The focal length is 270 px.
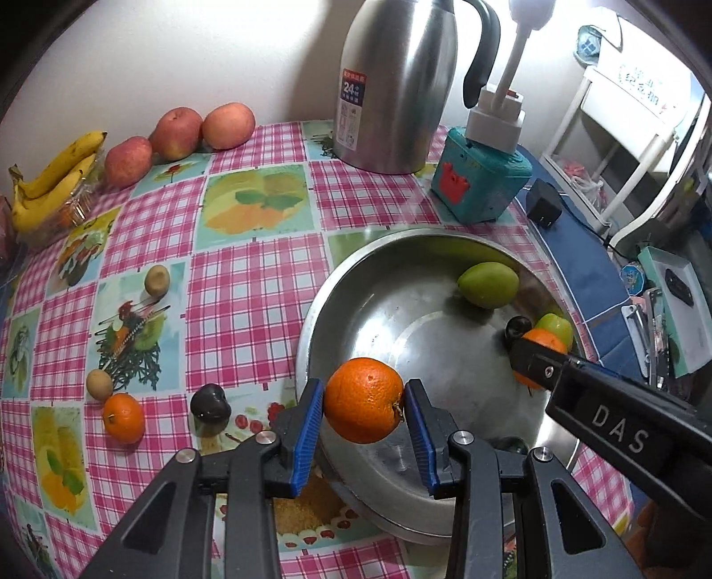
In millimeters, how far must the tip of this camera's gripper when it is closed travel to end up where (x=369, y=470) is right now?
71

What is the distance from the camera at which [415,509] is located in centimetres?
14.2

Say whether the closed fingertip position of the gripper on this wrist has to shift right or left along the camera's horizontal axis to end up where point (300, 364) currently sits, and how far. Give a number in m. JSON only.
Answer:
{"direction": "left", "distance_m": 0.036}

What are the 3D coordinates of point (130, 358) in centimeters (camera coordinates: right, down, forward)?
(-19.5, 3.8, 16.8)

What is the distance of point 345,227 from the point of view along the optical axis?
250 millimetres

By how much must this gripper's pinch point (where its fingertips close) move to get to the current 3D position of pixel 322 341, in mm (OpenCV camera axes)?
(-24, -17, 43)

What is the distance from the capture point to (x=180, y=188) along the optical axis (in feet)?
0.832

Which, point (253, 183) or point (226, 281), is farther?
point (253, 183)

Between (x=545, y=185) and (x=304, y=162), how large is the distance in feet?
1.110

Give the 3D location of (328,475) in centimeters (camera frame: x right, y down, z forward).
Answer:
(-1.8, 8.8, 13.1)

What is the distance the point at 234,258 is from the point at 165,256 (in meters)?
0.079

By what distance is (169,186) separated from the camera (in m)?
0.255

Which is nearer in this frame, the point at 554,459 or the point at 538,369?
the point at 554,459

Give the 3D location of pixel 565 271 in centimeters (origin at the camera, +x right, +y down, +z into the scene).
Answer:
(26.3, -5.5, 27.7)

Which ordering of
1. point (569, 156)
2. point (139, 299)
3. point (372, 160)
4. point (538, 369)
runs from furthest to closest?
point (569, 156), point (372, 160), point (139, 299), point (538, 369)

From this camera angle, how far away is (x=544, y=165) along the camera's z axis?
46.0cm

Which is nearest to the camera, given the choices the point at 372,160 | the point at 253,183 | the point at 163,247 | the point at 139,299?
the point at 139,299

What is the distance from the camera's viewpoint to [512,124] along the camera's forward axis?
6.66 inches

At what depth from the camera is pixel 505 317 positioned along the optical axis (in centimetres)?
23.0

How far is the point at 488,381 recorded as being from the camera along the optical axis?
0.661 ft

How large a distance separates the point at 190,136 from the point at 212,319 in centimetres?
28.6

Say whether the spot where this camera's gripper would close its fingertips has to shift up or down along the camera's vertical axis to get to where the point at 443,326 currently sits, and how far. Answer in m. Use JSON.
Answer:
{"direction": "up", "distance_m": 0.024}

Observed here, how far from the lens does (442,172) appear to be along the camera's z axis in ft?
0.861

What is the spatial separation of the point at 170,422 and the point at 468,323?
10.00 inches

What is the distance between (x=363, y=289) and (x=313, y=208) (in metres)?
0.113

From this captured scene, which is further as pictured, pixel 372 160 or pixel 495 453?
pixel 372 160

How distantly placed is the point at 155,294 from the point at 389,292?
201mm
